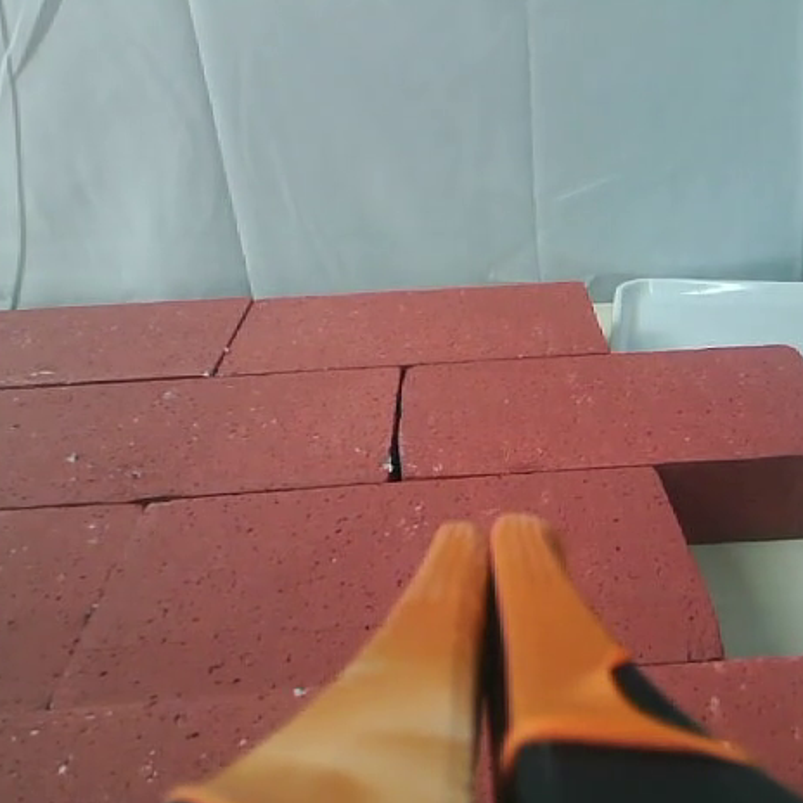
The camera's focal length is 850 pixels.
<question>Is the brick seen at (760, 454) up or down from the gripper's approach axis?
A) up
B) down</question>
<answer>B</answer>
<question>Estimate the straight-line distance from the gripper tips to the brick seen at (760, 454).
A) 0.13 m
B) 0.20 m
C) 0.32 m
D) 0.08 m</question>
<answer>C</answer>
